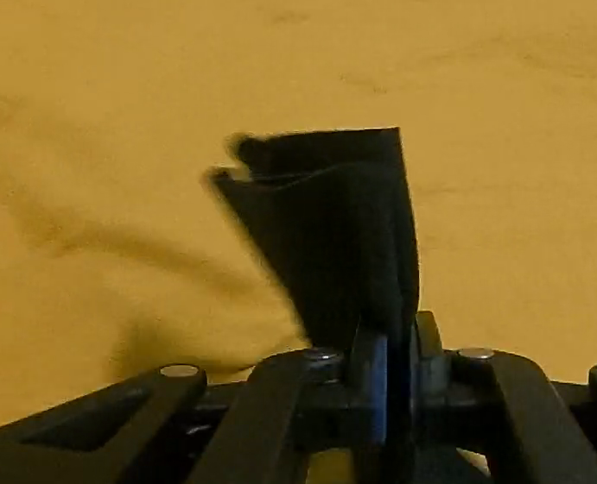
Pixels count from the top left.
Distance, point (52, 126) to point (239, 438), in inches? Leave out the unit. 11.7
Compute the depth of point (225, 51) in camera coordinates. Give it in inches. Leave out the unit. 19.0
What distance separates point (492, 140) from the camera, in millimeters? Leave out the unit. 610
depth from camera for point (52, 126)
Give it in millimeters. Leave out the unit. 336
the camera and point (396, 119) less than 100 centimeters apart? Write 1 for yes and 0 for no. 1
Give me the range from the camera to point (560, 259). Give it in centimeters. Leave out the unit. 48.8
